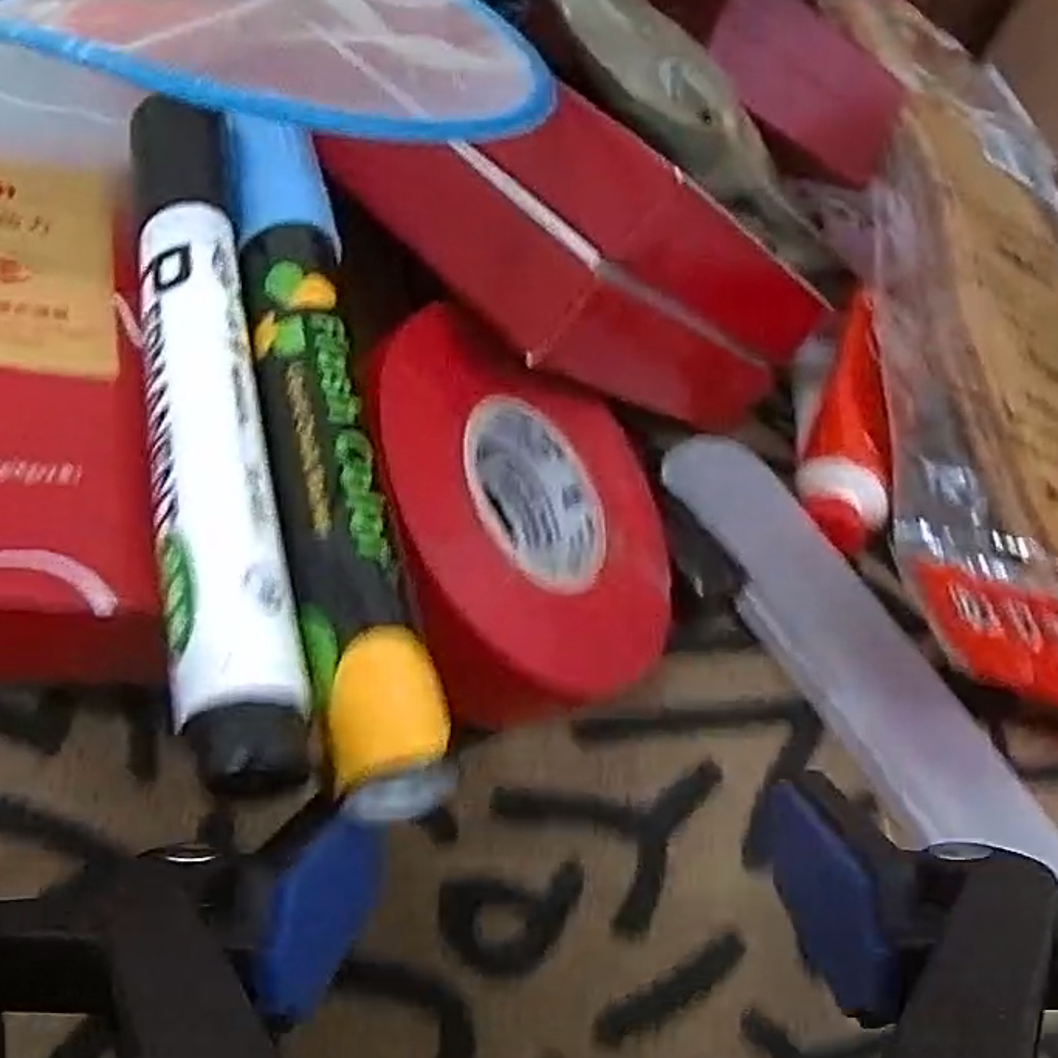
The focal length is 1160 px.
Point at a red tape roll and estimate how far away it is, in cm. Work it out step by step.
Position in the image: (524, 510)
Edge pixels: (476, 325), (576, 709)
Size in the image = √((576 − 476)² + (709 − 325)²) = 397 px
True size ≈ 6.9 cm
Depth = focal length × true size ÷ size in the image = 1160 × 6.9 ÷ 397 = 20.2 cm
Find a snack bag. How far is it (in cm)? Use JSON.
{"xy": [1015, 468], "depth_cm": 25.6}
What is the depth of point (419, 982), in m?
0.159
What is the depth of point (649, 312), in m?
0.204
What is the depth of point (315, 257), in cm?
18.0
